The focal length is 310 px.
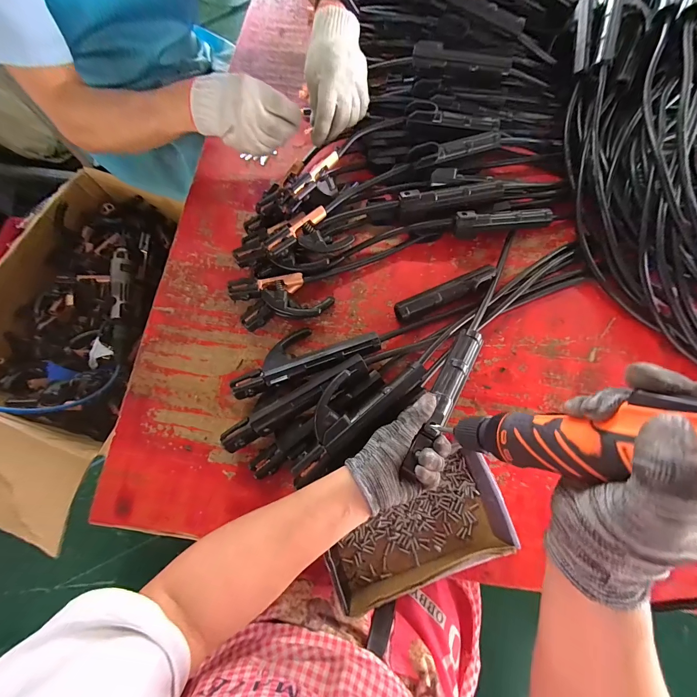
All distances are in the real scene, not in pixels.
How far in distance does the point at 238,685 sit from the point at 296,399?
24.7 cm

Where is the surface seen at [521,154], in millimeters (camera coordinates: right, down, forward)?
(296, -332, 535)

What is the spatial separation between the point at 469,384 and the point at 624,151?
16.79 inches

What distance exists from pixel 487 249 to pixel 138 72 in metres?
0.63

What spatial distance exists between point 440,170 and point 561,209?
0.21 m

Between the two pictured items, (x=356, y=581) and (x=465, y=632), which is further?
(x=465, y=632)

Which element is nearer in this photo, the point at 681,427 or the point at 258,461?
the point at 681,427

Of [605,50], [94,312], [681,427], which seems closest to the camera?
[681,427]

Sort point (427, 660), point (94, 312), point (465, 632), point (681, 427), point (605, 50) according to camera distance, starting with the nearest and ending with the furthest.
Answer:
1. point (681, 427)
2. point (427, 660)
3. point (465, 632)
4. point (605, 50)
5. point (94, 312)

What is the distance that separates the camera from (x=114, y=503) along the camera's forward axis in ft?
1.32

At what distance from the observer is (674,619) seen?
3.108 ft

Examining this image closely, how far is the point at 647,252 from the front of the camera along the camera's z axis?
43.6cm

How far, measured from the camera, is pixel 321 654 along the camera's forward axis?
297mm

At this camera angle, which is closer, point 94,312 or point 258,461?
point 258,461

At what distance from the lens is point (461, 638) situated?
0.41 meters

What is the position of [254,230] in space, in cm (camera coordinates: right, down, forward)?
(-14.0, -17.4, 46.3)

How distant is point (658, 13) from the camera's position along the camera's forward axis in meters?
0.47

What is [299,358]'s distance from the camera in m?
0.41

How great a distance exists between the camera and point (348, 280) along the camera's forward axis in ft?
1.56

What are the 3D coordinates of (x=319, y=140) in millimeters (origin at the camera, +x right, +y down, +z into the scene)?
(-43, -312, 471)

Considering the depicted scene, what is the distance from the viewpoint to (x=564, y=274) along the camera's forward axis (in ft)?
1.54

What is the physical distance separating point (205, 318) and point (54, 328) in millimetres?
429

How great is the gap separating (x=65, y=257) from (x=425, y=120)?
2.343 feet
